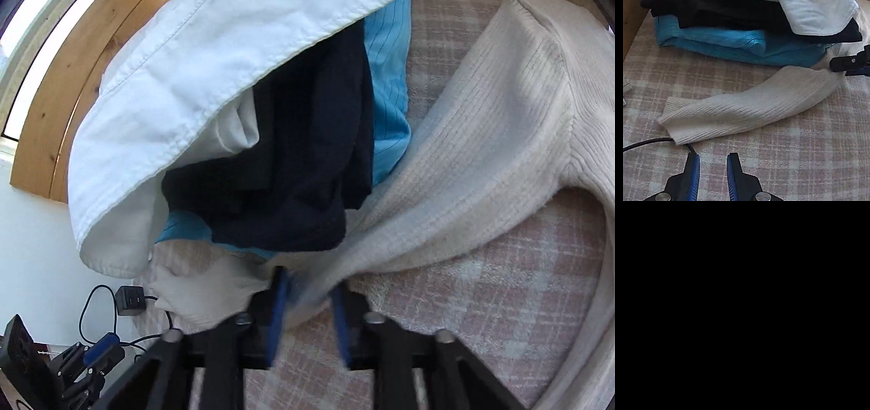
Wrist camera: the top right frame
Q1. Please tell me the depth of the pink checked cloth at pixel (782, 162) as seen from the camera. Answer in centimeters.
A1. 20.6

Q2. Please tell me the depth of the blue garment at pixel (733, 44) as seen from the camera. Answer in centimeters.
A2. 20.9

Q3. Please tell me the depth of the black garment at pixel (733, 13) as seen from the camera. Answer in centimeters.
A3. 19.4

Q4. Please tell me the depth of the spot at (674, 94) as seen from the camera. Answer in centimeters.
A4. 21.8

Q5. Please tell me the depth of the spot at (832, 105) as seen from the camera. Answer in centimeters.
A5. 25.2

Q6. Please tell me the depth of the spot at (669, 170) as seen from the camera. Answer in centimeters.
A6. 17.9

Q7. Next, the distance between the spot at (674, 94) and the spot at (756, 110). Answer in centimeters.
A7. 9.5

